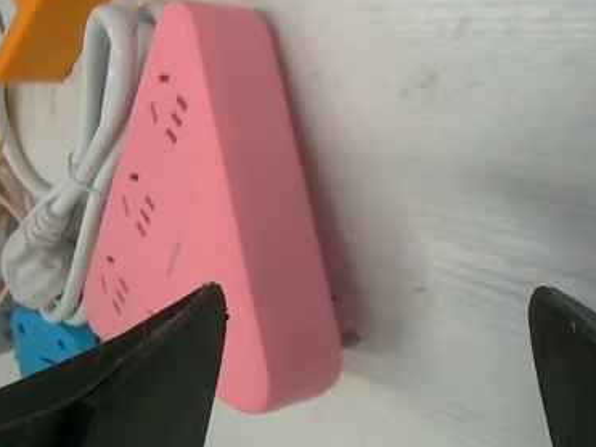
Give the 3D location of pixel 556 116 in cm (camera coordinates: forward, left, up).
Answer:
(16.4, -7.0, 2.9)

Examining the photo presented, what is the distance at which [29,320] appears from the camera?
0.349 metres

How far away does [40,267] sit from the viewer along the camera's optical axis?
0.303 meters

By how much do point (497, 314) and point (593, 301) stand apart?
0.100ft

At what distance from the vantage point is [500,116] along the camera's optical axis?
0.174m

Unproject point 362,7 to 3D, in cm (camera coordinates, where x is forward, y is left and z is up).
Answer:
(19.8, -2.0, 6.8)

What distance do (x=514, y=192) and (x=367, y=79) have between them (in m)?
0.061

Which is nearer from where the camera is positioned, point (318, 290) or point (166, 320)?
point (166, 320)

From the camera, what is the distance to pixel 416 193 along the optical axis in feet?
0.650

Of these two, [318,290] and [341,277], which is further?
[341,277]

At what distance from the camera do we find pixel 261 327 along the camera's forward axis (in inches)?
7.43

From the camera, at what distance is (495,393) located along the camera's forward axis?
0.194m

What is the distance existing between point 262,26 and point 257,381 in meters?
0.115

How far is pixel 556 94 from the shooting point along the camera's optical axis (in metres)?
0.163

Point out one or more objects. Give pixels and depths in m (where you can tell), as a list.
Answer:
- coiled white cable (58,219)
- smooth pink triangular socket (203,219): 0.207 m
- white table (579,73): 0.157 m

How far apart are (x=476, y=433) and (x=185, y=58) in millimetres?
153

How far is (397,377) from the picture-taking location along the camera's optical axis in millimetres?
219

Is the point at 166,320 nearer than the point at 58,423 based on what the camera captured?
No
